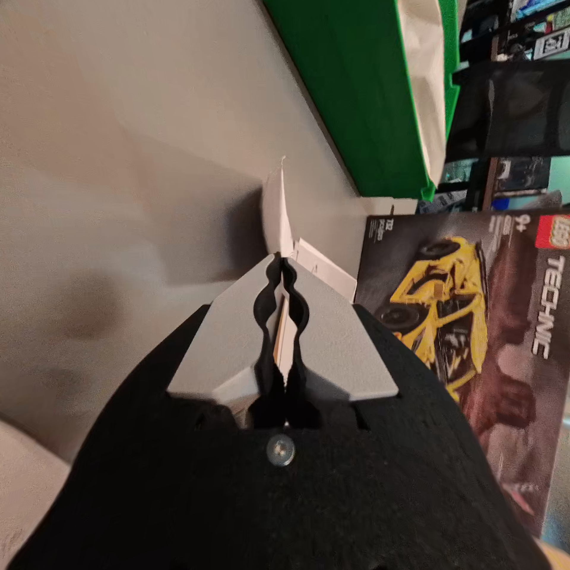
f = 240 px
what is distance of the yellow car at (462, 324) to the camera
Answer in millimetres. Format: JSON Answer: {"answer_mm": 330}
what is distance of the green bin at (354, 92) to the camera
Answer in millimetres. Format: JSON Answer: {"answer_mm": 239}
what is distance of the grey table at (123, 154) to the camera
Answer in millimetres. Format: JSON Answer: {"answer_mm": 144}
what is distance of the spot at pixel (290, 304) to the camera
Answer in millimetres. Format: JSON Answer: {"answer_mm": 108}
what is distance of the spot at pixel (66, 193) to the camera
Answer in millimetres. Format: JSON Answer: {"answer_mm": 127}
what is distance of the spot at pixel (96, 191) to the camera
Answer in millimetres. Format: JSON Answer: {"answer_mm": 137}
